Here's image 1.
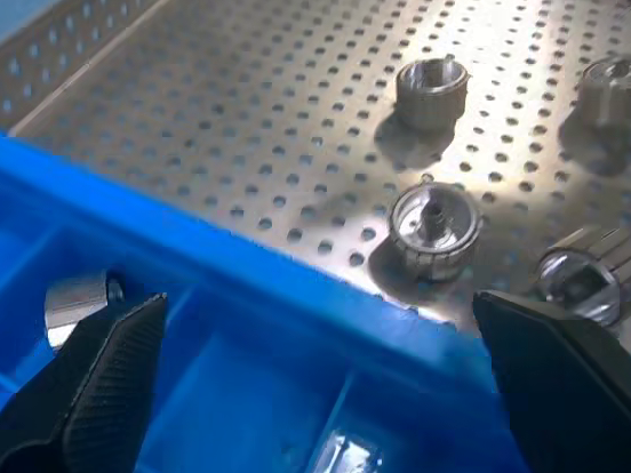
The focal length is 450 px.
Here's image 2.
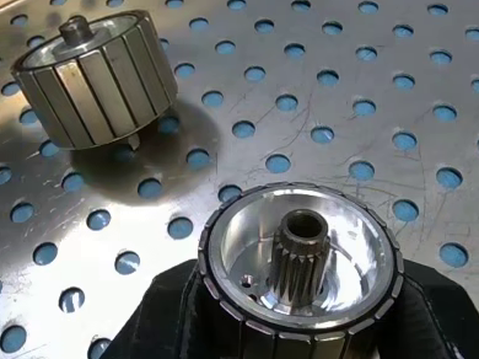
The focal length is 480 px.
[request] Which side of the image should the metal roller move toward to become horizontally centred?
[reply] right
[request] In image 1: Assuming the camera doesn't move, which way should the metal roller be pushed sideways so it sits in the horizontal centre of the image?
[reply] left
